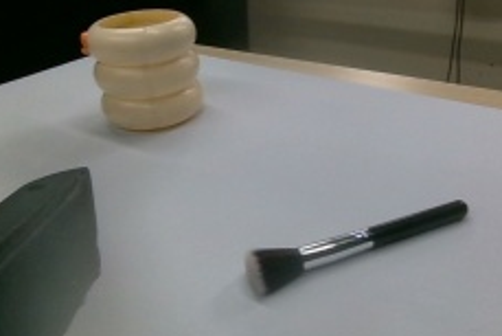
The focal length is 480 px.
Seen from the camera, which is farther off, the cream ribbed holder or the short black makeup brush?

cream ribbed holder

What would you say the width of the cream ribbed holder is? Report lengths in inches. Digits only.

3.8

The cream ribbed holder at pixel (x=141, y=66) from the short black makeup brush at pixel (x=358, y=244), distance? Report lengths in inches. Digits only.

10.2

